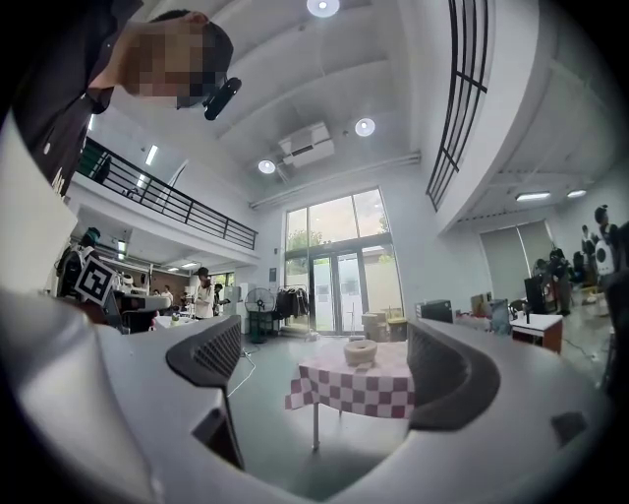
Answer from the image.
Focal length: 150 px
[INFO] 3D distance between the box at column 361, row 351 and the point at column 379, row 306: 3.23 meters
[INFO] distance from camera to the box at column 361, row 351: 0.73 meters
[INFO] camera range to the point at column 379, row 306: 3.53 meters
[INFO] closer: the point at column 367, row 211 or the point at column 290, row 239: the point at column 367, row 211
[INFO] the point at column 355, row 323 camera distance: 3.66 meters
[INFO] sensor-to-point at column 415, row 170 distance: 3.80 meters
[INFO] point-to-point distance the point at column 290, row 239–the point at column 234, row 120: 4.51 meters
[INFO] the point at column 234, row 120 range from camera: 3.42 meters
